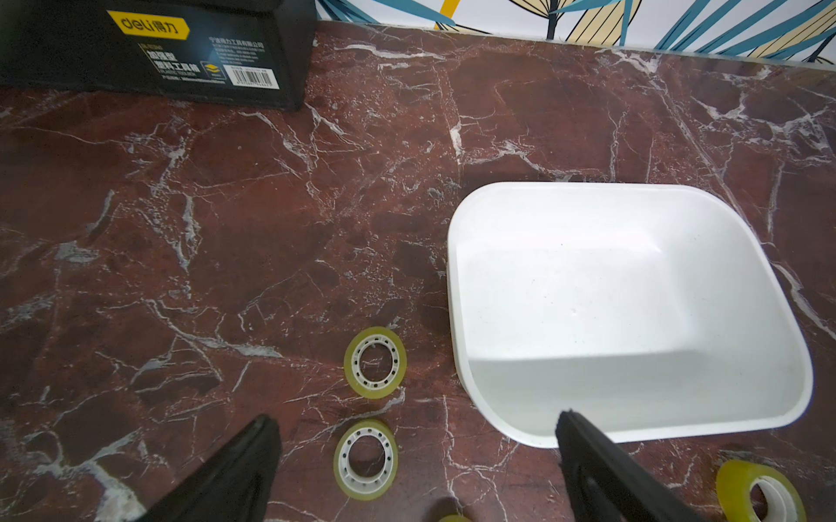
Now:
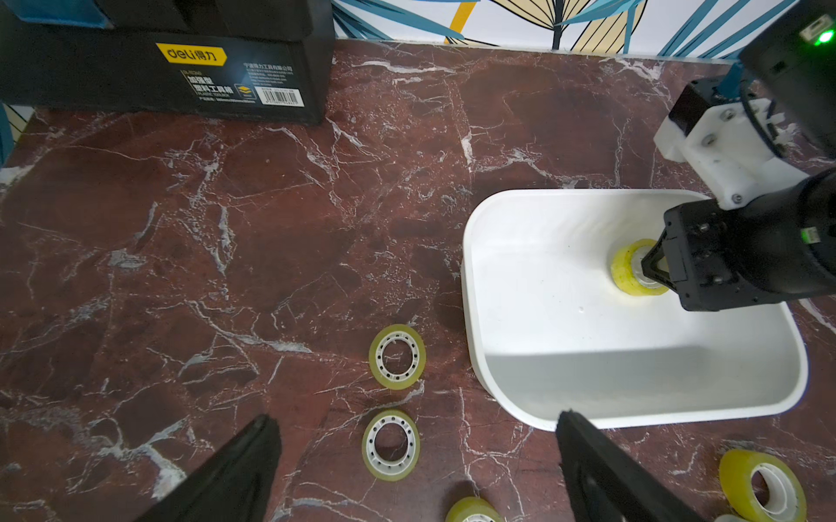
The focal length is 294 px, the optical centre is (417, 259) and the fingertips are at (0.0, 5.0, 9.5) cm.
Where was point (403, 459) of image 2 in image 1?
[380, 475]
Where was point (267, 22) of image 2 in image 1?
out of view
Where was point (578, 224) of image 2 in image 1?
[571, 221]
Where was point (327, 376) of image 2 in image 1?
[298, 383]
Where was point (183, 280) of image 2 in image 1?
[140, 276]
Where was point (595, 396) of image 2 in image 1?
[588, 405]
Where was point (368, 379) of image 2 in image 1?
[343, 386]
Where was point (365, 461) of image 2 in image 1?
[337, 478]
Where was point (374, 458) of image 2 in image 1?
[347, 474]
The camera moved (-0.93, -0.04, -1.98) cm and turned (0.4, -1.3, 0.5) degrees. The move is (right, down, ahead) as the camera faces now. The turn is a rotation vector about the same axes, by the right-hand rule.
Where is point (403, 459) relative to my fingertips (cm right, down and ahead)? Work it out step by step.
In image 1: (380, 475)
Lens distortion: small
With the camera's turn undone = (380, 475) rotated by (-0.4, 1.3, -0.5) degrees = (388, 478)
Shift in y = 478 - 459 = 19 px
Pixels from centre = 478 - 259 = 219 px
Depth = (focal length * move down - pixels from centre * move ahead) / shift = (294 * (-0.04) - 219 * (-1.98)) / 19 = (-11.76 - (-433.62)) / 19 = 421.86 / 19 = 22.2 cm
Right of the camera ≈ -1.1 cm
Down from the camera ≈ 14.2 cm
From the fingertips = (right, down, depth) - fingertips = (-1.1, 14.2, 22.2) - (0.0, 5.0, 9.5) = (-1.1, 9.2, 12.7) cm
Between the fingers? no
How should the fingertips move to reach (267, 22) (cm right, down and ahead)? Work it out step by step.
In image 1: out of view, so can't triangulate
Estimated depth ≈ 21.6 cm
Right of the camera ≈ -11.1 cm
Down from the camera ≈ -16.3 cm
From the fingertips = (right, down, depth) - fingertips = (-11.1, -16.3, 21.6) - (0.0, 5.0, 9.5) = (-11.1, -21.3, 12.1) cm
Between the fingers? no
